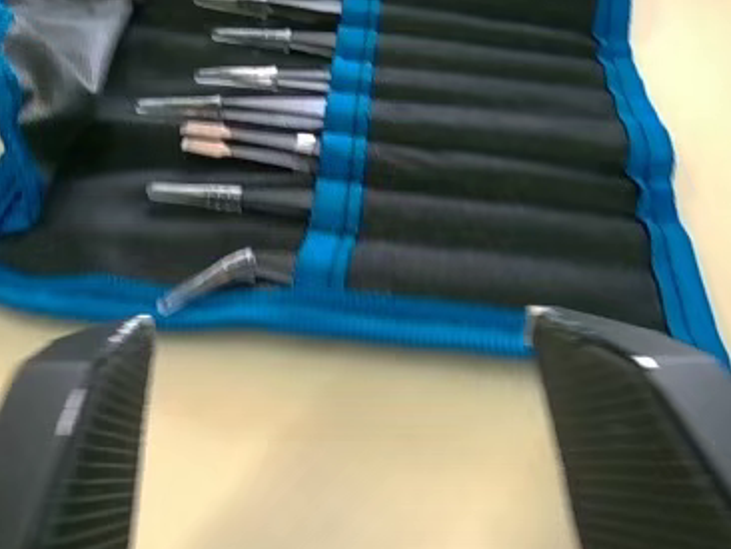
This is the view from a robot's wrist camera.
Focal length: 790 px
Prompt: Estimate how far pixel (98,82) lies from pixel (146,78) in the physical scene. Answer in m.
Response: Best guess: 0.014 m.

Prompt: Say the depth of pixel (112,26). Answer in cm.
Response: It's about 23.7 cm away.

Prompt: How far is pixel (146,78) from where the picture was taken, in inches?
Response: That's 8.7 in.

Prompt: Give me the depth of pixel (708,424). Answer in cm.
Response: Somewhere near 7.1 cm.

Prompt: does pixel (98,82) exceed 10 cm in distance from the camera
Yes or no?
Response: Yes.

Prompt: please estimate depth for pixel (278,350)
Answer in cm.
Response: Approximately 16.4 cm.

